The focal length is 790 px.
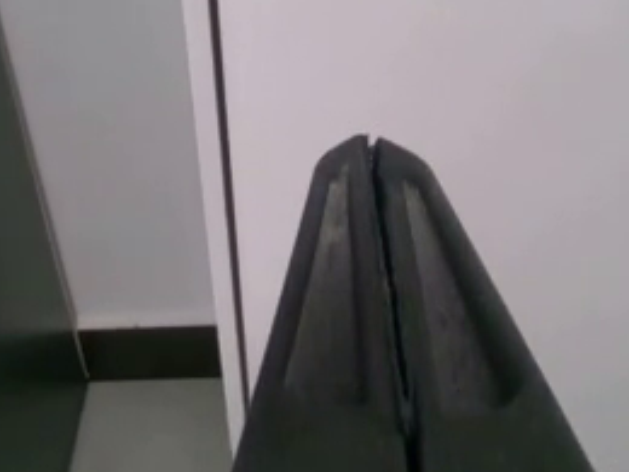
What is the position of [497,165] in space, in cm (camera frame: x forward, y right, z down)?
(32.6, 7.3, -2.9)

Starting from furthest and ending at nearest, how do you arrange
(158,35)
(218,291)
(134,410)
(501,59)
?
(134,410), (158,35), (218,291), (501,59)

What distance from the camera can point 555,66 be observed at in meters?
0.298

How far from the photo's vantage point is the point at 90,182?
2.093 feet

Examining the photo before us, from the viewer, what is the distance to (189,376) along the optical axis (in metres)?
0.779

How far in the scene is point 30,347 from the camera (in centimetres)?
60.6

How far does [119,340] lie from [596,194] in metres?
0.516

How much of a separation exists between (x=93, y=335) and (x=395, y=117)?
51.0cm

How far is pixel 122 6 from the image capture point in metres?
0.541

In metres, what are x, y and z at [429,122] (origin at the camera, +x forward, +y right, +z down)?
(0.309, 0.043, -0.044)

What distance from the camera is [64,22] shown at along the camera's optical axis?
1.799 feet

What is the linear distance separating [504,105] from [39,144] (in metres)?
0.414

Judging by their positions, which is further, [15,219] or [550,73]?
[15,219]

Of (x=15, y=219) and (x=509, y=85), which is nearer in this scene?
(x=509, y=85)

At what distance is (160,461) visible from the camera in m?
0.718

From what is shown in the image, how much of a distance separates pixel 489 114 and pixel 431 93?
0.084ft

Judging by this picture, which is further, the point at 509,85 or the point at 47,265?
the point at 47,265

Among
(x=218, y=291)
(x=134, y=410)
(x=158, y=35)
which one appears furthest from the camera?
(x=134, y=410)

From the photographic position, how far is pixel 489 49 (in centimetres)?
29.1

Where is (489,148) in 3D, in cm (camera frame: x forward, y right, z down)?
(32.0, 6.9, -3.5)

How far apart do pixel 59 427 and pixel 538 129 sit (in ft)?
1.675

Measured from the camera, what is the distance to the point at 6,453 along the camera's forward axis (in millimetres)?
553

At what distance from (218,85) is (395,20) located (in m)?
0.067
